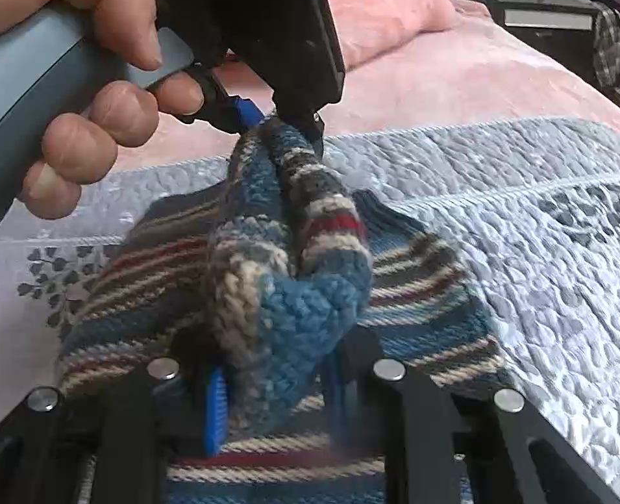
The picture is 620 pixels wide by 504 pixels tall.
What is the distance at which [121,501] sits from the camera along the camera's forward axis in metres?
0.05

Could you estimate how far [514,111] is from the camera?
0.52 meters

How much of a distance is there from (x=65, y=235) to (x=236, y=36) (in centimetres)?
44.2

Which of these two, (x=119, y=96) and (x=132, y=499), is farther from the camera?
(x=119, y=96)

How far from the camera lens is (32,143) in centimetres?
6.7

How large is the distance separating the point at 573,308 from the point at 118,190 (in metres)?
0.55

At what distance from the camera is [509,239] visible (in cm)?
35.1

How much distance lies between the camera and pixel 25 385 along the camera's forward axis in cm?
28.1

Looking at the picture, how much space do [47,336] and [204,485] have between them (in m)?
0.22

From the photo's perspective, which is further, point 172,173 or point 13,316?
point 172,173

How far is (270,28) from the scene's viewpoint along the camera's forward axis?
0.10m

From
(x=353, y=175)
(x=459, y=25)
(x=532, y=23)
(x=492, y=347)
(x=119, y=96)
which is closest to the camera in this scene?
(x=119, y=96)

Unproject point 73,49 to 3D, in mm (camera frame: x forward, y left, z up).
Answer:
(69, 53, 44)

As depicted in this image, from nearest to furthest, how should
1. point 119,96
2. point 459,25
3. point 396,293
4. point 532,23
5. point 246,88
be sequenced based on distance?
point 119,96 → point 396,293 → point 246,88 → point 459,25 → point 532,23

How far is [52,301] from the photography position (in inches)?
14.08

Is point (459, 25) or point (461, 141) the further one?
point (459, 25)

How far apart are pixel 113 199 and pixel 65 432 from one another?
1.589 feet

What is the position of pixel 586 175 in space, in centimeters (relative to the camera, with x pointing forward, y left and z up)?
(39.9, -34.4, 8.1)

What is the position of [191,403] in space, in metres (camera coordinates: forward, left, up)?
(0.079, 0.025, -0.033)

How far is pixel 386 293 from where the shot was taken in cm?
30.1

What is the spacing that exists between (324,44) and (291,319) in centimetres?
7.9

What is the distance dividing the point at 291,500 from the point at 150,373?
0.599ft

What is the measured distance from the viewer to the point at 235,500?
21.0cm
